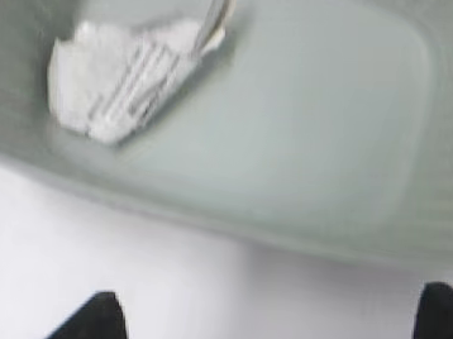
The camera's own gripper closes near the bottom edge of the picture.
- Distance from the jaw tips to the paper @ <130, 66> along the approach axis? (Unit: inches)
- Approximately 6.7 in
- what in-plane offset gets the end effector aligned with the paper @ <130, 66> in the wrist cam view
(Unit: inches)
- Left 2.3 in, then up 0.7 in
